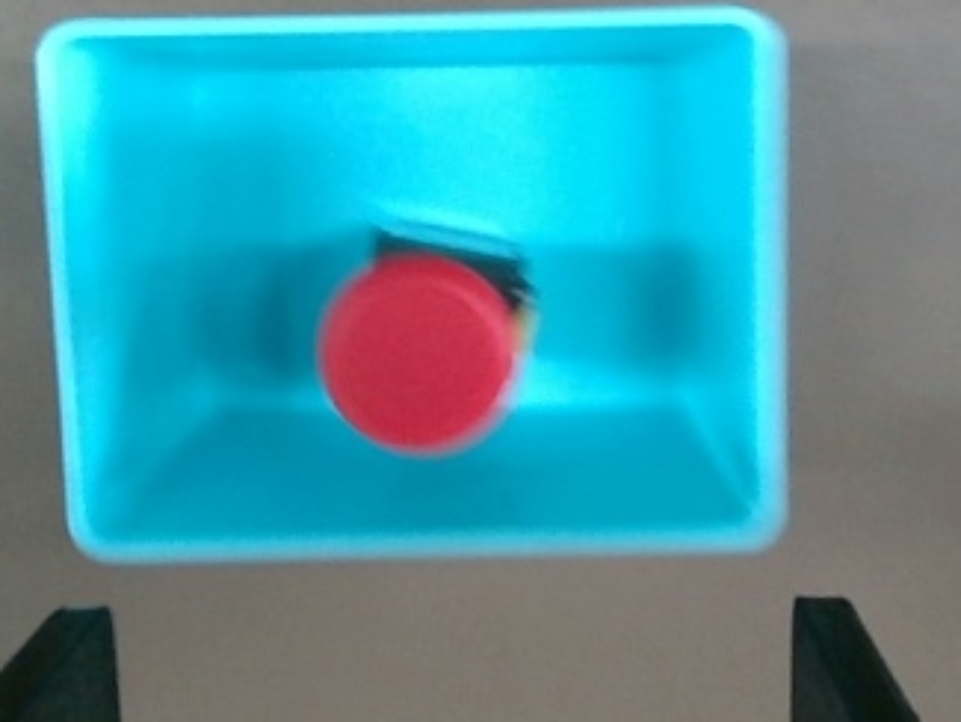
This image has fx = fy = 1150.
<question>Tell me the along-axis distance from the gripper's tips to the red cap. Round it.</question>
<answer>~0.06 m</answer>
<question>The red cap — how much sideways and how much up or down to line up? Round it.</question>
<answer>left by 0.01 m, up by 0.03 m</answer>
